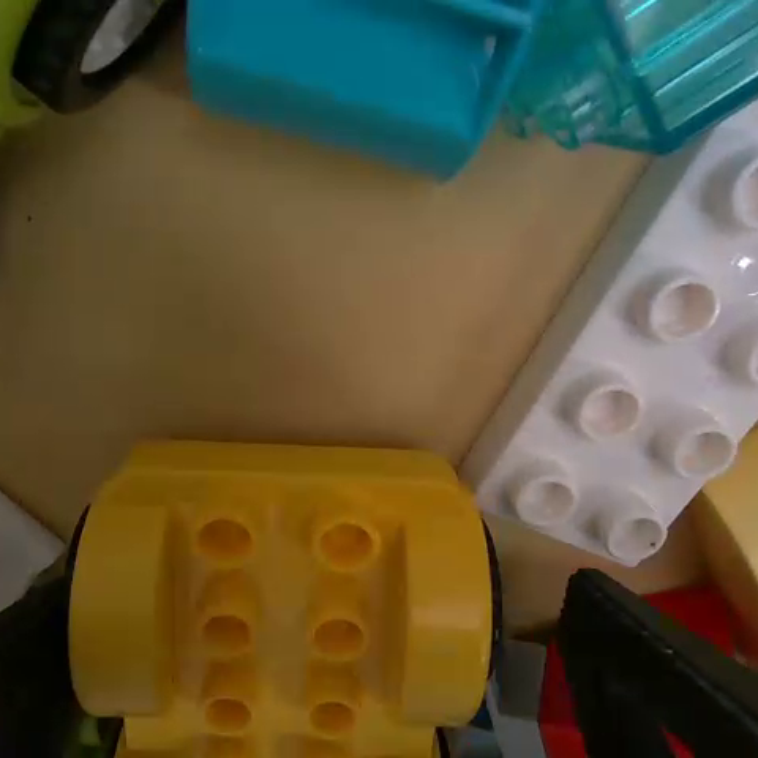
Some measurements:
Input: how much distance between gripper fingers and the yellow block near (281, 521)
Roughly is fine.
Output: 1 inch.
